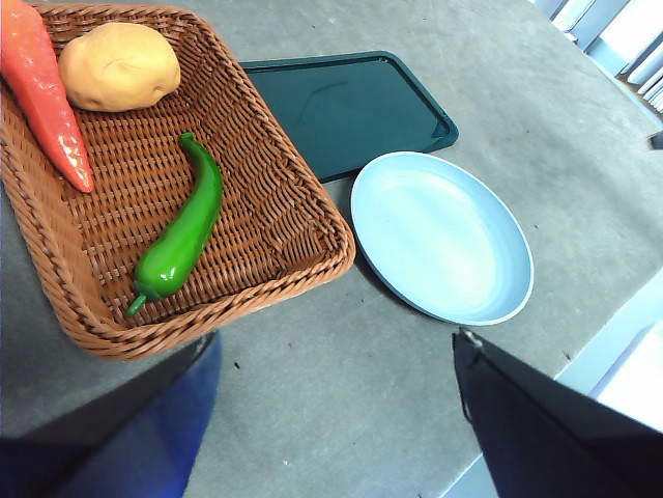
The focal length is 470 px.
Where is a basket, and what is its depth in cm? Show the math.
Pixel: (279, 208)
Opposite edges: (16, 212), (267, 106)
Size in the image = √((267 − 16)² + (212 − 106)²) = 272 px
Real size ≈ 20.1 cm
Depth = focal length × real size ÷ size in the image = 470 × 20.1 ÷ 272 = 34.7 cm
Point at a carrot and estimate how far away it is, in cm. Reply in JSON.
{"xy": [41, 99], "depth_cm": 32.5}
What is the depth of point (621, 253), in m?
0.592
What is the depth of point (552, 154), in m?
0.660
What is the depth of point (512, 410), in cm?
9.8
